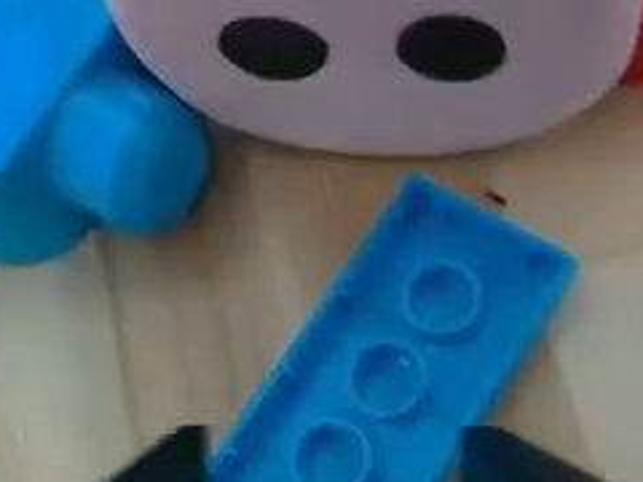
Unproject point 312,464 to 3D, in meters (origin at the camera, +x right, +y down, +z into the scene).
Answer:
(-0.002, 0.037, 0.139)

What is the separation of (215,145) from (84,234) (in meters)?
0.03

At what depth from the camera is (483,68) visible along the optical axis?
137mm

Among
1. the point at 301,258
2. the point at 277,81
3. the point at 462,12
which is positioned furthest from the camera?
the point at 301,258

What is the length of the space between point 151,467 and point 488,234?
8.2 centimetres

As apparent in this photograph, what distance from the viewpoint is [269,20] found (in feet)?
0.43

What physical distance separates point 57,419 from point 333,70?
84 mm

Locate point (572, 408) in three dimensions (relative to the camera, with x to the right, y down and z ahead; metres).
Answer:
(0.041, 0.028, 0.145)

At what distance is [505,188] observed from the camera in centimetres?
16.4

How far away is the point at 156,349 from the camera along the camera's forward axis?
0.17 m

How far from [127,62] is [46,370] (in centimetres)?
6.2

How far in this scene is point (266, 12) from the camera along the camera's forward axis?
0.13 metres

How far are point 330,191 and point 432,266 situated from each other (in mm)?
32

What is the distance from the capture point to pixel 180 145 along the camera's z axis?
158mm

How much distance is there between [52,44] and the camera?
0.16m

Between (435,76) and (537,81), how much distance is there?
16mm

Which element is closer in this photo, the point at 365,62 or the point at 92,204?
the point at 365,62

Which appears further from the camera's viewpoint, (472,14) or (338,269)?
(338,269)

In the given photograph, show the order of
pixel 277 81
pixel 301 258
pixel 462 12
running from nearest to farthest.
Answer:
1. pixel 462 12
2. pixel 277 81
3. pixel 301 258

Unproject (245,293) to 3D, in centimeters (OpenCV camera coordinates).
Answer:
(-1.5, 1.0, 16.6)

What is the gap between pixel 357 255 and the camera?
150mm

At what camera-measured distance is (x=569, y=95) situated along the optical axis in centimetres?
14.1
